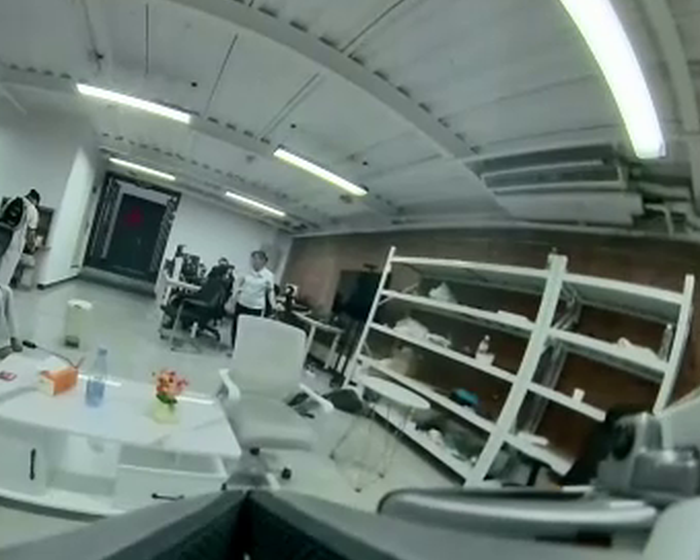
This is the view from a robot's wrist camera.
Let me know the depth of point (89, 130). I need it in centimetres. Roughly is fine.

Around 369 cm

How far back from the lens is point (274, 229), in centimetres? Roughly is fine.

Around 622 cm

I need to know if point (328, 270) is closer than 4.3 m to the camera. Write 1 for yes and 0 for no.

0

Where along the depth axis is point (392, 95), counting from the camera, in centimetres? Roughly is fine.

Around 247 cm

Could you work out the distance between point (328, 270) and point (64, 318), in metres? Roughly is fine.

Around 4.57 m

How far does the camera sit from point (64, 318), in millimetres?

Around 2508 mm

